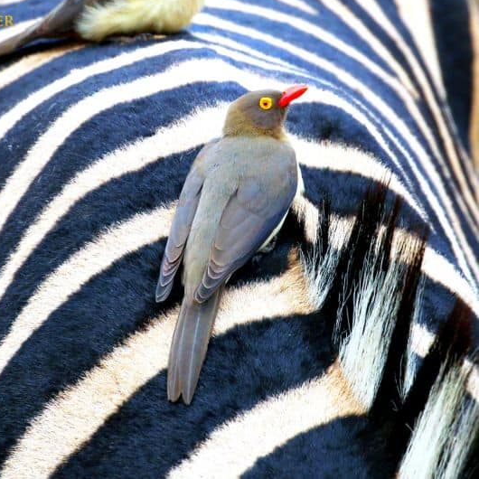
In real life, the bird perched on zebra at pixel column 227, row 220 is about 18 cm long.
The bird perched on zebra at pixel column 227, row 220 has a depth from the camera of 78 cm.
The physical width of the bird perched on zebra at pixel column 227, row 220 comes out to 6 cm.
